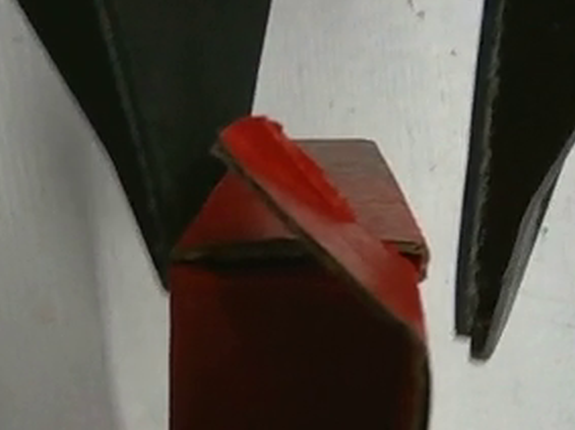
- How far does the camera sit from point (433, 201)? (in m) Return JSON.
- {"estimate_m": 0.296}
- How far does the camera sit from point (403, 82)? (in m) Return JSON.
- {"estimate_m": 0.292}
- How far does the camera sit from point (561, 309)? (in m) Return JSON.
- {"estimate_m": 0.329}
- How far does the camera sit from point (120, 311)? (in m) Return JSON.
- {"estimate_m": 0.234}
